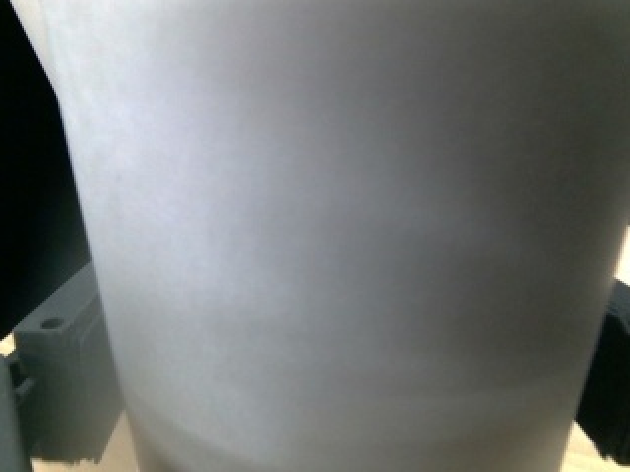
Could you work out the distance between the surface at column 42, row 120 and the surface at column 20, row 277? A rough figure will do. The surface at column 42, row 120 and the surface at column 20, row 277 sit about 47 cm from each other.
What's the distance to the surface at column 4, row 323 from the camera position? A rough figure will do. Looking through the camera, the surface at column 4, row 323 is about 121 cm away.
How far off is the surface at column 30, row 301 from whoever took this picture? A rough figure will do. Looking through the camera, the surface at column 30, row 301 is about 126 cm away.
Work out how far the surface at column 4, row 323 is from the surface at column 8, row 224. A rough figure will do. A string stretched from the surface at column 4, row 323 to the surface at column 8, row 224 would measure 30 cm.
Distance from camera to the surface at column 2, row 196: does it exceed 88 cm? yes
